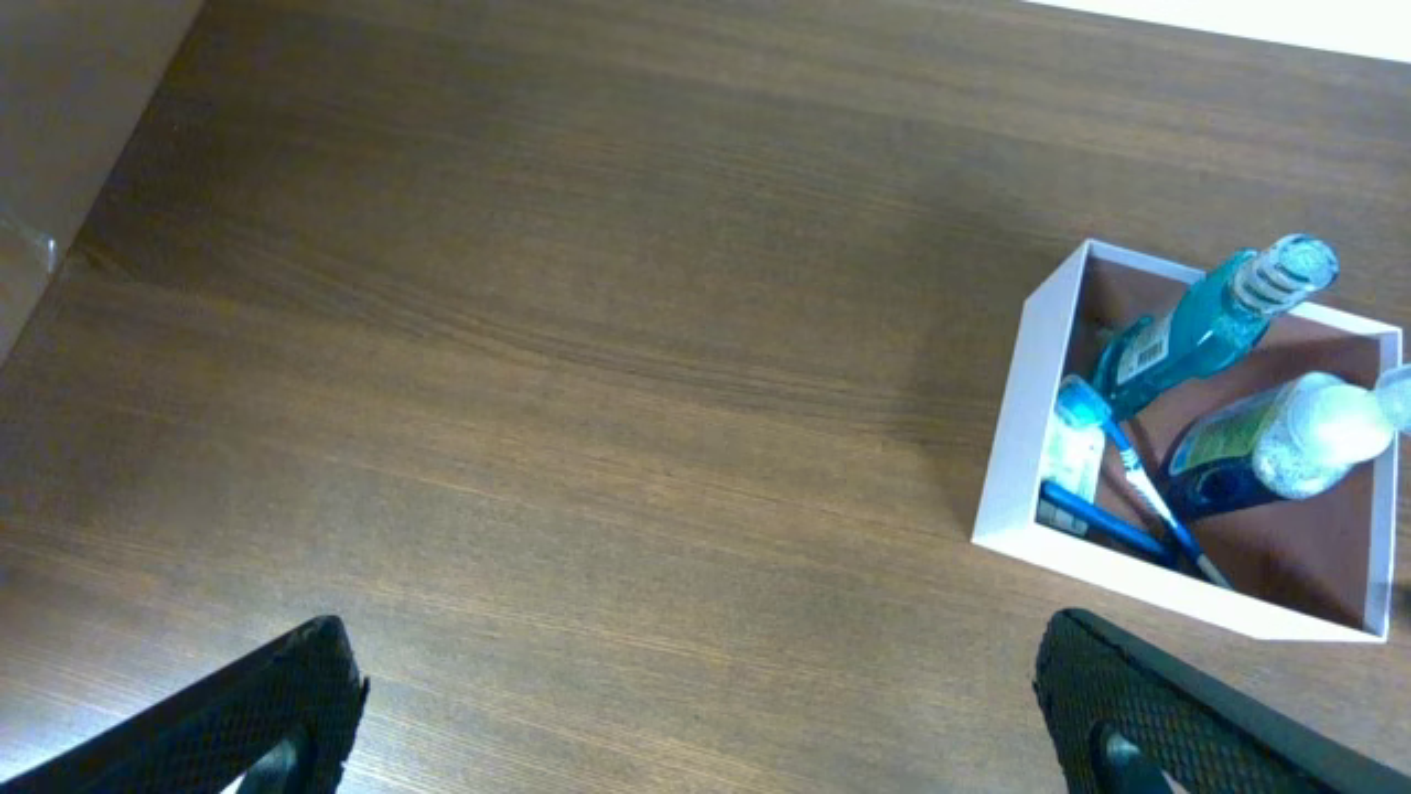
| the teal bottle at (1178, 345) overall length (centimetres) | 15.8 |
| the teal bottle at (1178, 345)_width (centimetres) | 4.9 |
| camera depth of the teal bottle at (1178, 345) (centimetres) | 41.2 |
